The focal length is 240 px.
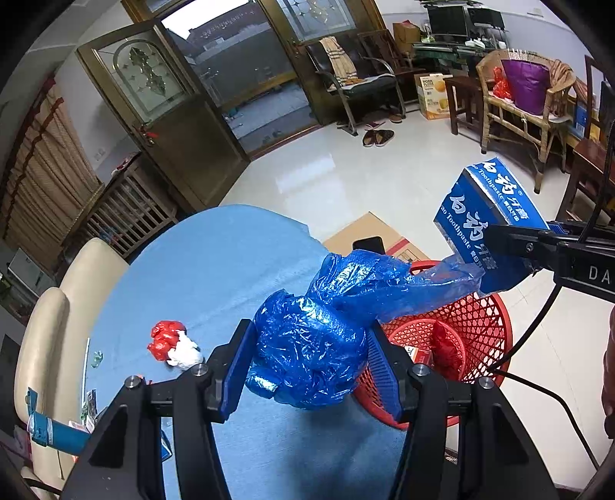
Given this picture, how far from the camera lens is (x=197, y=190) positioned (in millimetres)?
1861

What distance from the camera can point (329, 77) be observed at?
156.1 cm

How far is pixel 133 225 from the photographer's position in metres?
1.846

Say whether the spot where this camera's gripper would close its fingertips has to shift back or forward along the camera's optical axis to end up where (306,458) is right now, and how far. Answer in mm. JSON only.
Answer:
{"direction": "forward", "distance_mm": 64}

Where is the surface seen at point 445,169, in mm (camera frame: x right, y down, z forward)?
(888, -600, 1241)

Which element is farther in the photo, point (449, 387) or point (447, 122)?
point (447, 122)

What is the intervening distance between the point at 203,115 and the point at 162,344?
7.347 ft

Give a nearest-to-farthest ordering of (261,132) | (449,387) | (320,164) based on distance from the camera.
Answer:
(449,387) < (320,164) < (261,132)

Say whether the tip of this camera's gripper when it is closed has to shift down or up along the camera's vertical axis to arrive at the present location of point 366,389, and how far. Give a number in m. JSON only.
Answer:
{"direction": "down", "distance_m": 0.113}

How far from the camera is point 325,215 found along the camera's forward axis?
1.400m

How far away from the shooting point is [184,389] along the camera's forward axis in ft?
0.204

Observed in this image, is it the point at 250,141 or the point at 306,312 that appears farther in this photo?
the point at 250,141

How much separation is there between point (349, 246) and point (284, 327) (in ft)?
1.606

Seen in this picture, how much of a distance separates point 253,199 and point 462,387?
195.4 centimetres

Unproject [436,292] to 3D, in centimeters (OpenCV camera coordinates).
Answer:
(6.2, 1.4, 10.2)

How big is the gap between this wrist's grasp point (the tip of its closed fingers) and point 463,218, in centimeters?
13.7

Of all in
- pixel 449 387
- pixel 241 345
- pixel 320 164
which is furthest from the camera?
pixel 320 164

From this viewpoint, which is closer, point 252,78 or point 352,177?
point 352,177

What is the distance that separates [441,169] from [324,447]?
5.167 ft

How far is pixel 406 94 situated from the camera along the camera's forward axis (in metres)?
1.881

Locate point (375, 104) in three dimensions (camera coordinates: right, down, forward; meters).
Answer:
(0.774, -1.793, 2.146)

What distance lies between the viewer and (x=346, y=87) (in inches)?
61.64

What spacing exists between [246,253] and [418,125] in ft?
6.801

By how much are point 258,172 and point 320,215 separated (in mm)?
1119

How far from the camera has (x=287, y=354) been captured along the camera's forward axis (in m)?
0.103

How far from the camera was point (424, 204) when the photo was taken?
1145mm

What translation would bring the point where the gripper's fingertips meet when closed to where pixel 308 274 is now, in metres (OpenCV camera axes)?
(0.002, -0.018, 0.222)
